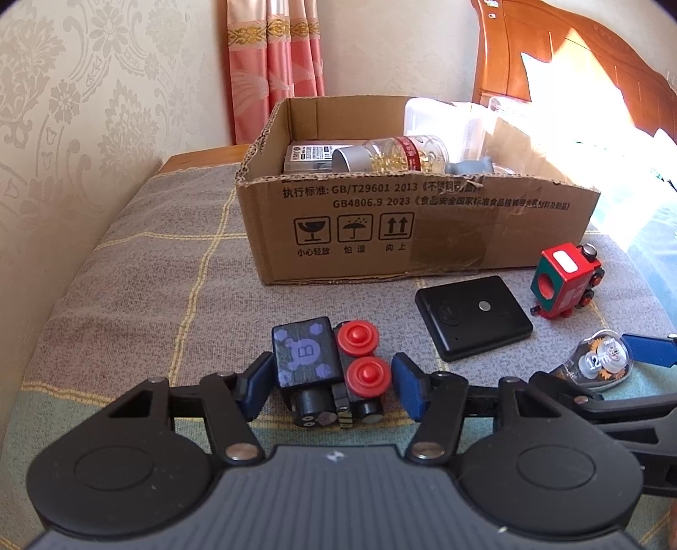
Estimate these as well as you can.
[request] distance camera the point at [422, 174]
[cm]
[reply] Approx. 15.6 cm
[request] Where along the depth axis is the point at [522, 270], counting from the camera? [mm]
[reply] Approx. 215 mm
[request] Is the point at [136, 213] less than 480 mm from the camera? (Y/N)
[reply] Y
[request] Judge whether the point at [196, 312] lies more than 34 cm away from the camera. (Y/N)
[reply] N
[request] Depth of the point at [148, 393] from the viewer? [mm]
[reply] Approx. 77 mm
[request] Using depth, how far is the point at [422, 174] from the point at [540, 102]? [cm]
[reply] Approx. 131.5 cm
